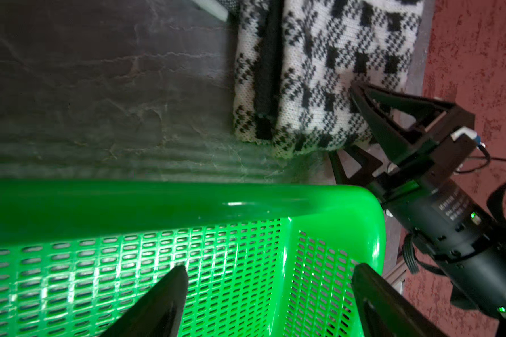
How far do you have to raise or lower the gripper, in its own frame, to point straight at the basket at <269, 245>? Down 3.1 inches.
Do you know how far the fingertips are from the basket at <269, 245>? 4.6 inches.
